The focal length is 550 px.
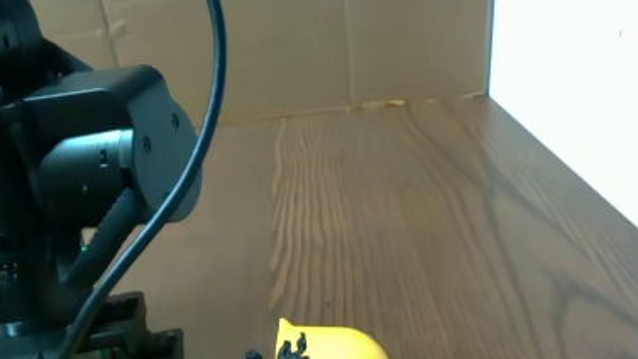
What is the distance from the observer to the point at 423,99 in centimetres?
97.1

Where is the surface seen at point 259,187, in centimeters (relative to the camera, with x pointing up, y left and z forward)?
(-1.1, 8.0, 72.9)

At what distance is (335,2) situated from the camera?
2.943 feet

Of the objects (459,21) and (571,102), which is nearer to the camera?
(571,102)

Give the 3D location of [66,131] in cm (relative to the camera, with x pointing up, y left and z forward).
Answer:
(2.1, 11.0, 23.0)

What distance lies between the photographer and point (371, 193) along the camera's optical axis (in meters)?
0.68

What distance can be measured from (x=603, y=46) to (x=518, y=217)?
0.20 metres

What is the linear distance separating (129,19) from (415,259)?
2.113ft

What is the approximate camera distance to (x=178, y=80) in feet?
3.12

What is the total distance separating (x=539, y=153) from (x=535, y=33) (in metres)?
0.16

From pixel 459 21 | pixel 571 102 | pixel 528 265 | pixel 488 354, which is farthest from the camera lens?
pixel 459 21

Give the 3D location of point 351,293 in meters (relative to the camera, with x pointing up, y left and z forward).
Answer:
(-0.105, -0.028, 0.506)

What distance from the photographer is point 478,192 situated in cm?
66.6

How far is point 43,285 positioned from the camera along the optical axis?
0.839 ft

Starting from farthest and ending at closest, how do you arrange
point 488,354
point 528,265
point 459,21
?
1. point 459,21
2. point 528,265
3. point 488,354

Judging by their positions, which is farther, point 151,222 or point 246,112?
point 246,112

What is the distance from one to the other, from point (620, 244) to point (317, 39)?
0.55 m

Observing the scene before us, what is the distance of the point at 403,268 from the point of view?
0.54 meters

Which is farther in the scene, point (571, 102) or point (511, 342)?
point (571, 102)

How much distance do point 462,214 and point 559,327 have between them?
19.3 centimetres

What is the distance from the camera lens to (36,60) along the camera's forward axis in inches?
10.21

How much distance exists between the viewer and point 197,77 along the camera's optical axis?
3.102 feet

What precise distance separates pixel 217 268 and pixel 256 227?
8.7 cm
